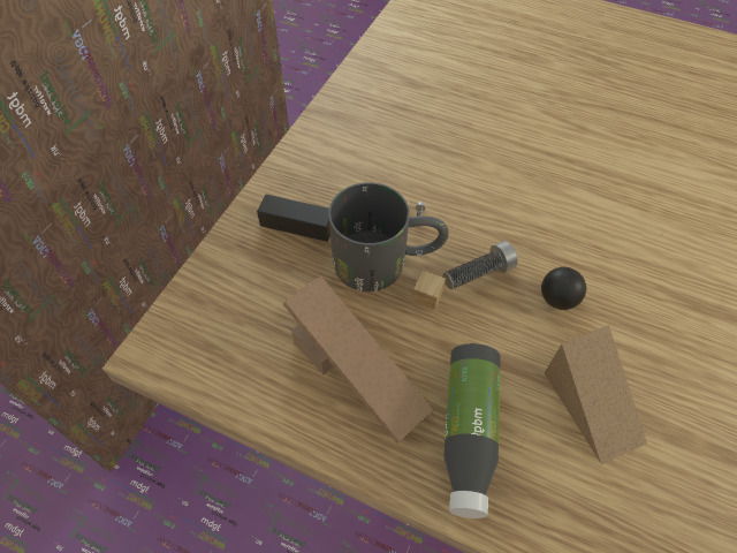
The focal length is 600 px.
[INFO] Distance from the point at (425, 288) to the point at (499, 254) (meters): 0.088 m
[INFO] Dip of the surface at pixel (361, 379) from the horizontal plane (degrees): 16 degrees
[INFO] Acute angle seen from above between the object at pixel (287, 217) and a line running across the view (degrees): 16 degrees
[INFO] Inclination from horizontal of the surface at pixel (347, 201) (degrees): 90 degrees
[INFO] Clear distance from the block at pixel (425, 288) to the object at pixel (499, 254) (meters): 0.004 m
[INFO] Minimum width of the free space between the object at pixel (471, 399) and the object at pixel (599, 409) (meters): 0.046 m
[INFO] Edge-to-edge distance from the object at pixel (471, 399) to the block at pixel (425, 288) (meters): 0.058 m
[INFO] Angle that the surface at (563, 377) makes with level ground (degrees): 90 degrees
